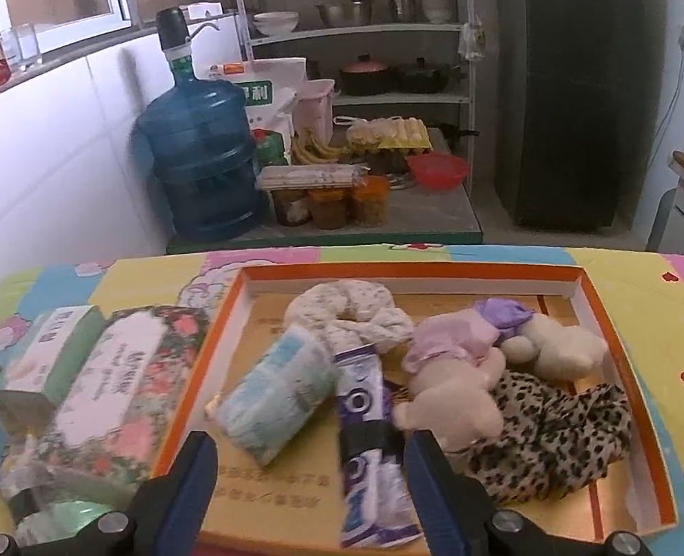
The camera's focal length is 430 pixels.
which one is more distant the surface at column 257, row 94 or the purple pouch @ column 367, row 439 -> the surface at column 257, row 94
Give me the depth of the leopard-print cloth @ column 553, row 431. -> approx. 20.7 cm
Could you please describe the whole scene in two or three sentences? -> A table with a colourful patterned covering holds a shallow orange-rimmed box containing plush toys, a pale scrunchie, leopard-print fabric, a purple wrapper and a pale blue package, with more packages to its left. Behind the table, a large blue water bottle with a pump stands beside bananas, jars and a red bowl on a low surface. Shelves with pots and bowls and a tall dark appliance or cabinet are at the back.
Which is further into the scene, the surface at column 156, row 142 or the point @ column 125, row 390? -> the surface at column 156, row 142
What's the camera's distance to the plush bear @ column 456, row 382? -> approx. 22.3 cm
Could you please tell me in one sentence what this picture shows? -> The picture shows a gripper over a table where a shallow box holds soft toys, fabric items and small packages, with a kitchen storage area behind it.
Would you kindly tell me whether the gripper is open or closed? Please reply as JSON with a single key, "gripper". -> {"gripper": "open"}
